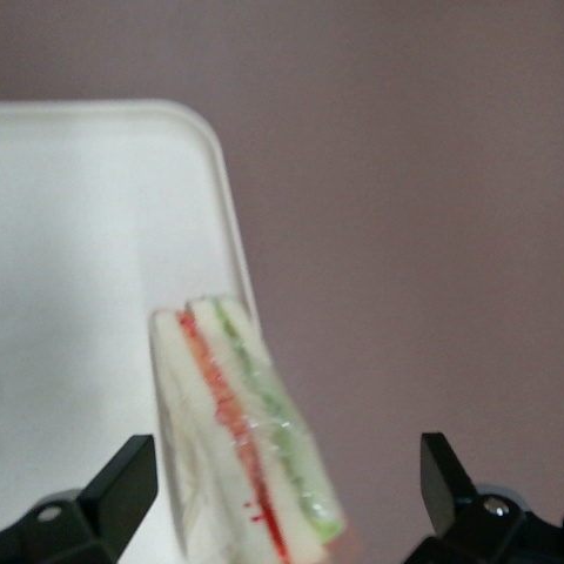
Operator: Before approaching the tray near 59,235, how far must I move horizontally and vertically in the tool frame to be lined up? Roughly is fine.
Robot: Go 13 centimeters left and 7 centimeters up.
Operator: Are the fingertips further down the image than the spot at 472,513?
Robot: No.
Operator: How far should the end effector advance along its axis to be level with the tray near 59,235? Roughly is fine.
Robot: 9 centimeters in the pointing direction.
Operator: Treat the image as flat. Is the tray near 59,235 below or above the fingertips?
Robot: In the image, the tray near 59,235 is above the fingertips.
